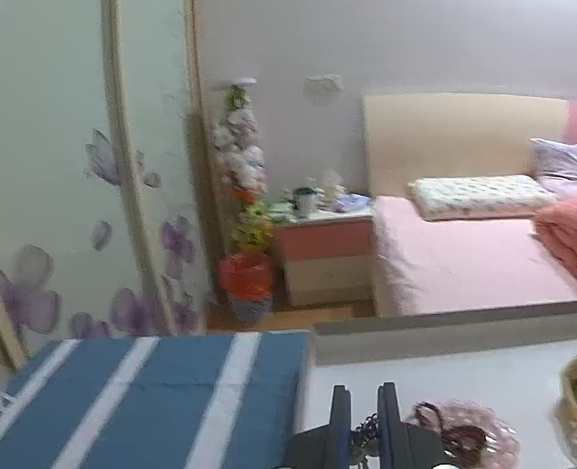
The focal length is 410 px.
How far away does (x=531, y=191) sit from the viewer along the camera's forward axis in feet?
5.535

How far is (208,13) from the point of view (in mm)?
2050

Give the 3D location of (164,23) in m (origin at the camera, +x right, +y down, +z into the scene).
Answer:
(-0.625, -1.015, 1.727)

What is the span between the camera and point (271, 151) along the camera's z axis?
2221 millimetres

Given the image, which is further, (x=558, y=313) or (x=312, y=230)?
(x=312, y=230)

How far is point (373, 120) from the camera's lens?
2059mm

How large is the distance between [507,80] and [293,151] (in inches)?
49.14

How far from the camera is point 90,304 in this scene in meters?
1.164

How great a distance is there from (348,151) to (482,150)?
0.718 m

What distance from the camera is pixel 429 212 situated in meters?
1.726

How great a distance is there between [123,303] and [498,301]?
120.9cm

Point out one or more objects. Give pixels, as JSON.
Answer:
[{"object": "pink bead bracelet", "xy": [473, 430]}, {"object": "thin earring", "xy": [362, 463]}]

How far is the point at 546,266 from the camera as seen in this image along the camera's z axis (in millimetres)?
1175

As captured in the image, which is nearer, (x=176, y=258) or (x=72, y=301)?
(x=72, y=301)

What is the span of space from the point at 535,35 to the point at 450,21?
0.506 m

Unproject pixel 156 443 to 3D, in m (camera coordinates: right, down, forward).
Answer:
(-0.115, 0.164, 0.295)

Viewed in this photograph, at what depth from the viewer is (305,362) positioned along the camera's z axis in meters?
0.327

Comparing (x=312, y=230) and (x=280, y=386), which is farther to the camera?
(x=312, y=230)
